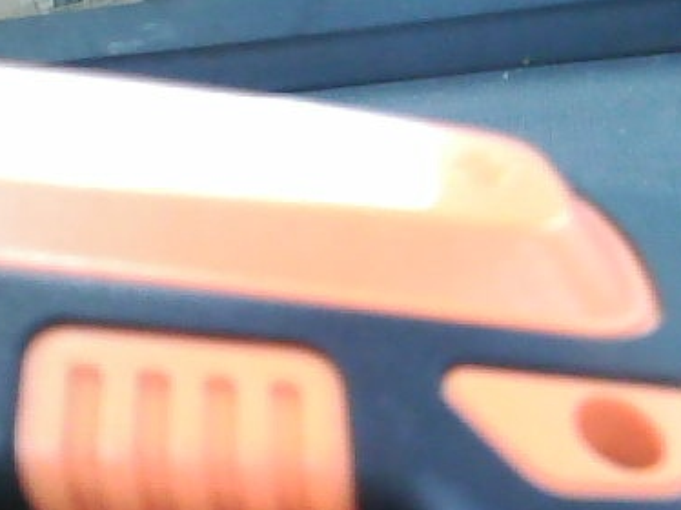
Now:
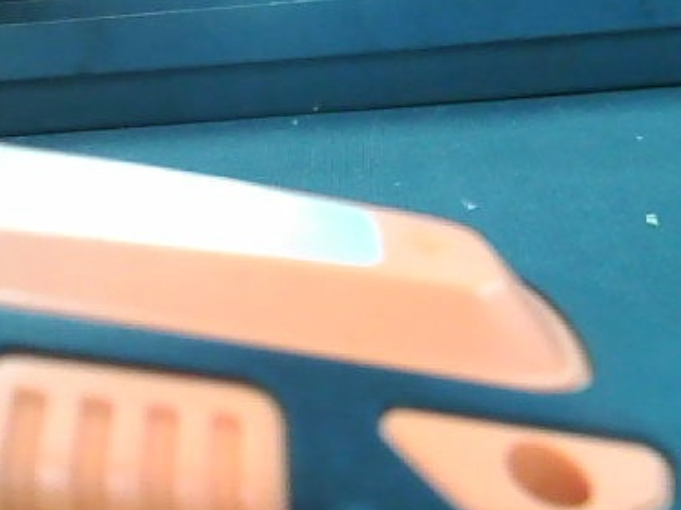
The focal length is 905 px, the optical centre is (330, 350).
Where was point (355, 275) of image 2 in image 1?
moved
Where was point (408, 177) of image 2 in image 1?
[632, 125]
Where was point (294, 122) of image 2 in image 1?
[505, 76]
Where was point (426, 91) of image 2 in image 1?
[645, 40]
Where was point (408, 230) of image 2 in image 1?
moved
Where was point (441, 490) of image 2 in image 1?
moved
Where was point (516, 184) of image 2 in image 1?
out of view
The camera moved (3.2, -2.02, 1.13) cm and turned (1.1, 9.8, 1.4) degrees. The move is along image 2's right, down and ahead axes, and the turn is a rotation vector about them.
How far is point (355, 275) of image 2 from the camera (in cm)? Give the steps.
Match in image 1: it moved, so can't triangulate
Depth ≈ 7.8 cm
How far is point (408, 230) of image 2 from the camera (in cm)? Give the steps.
Match in image 1: it moved, so can't triangulate
Depth ≈ 8.7 cm
